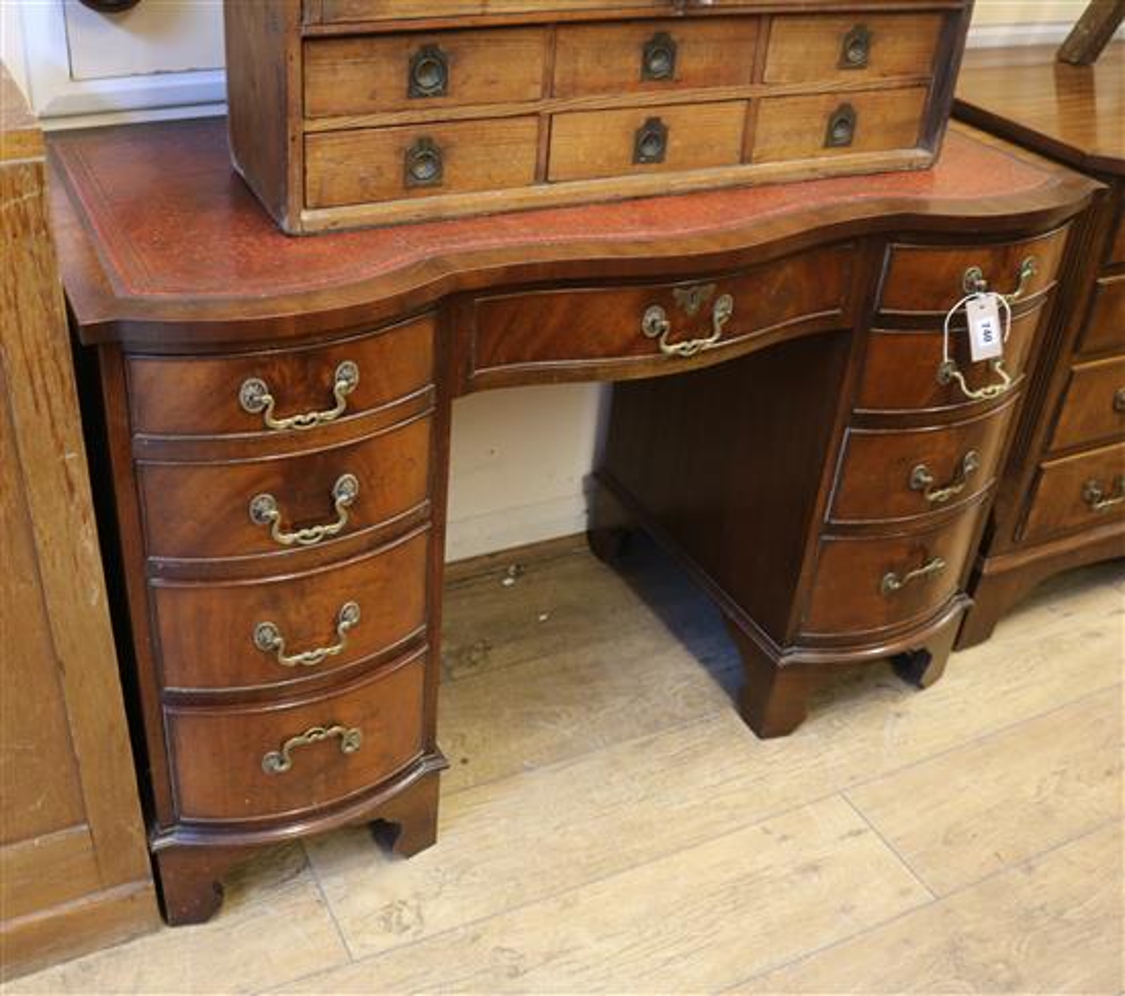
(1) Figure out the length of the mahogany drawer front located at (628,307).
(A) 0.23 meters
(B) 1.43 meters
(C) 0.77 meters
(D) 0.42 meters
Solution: (D)
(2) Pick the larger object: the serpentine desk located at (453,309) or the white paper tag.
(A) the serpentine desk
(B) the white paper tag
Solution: (A)
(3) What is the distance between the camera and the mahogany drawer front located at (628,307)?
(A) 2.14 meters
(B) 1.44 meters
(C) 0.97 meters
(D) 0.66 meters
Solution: (A)
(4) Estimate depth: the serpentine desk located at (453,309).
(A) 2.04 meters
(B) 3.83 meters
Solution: (A)
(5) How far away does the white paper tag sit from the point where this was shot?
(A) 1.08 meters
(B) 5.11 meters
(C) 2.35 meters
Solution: (C)
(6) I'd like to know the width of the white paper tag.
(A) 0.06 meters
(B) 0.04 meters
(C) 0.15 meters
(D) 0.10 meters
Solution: (B)
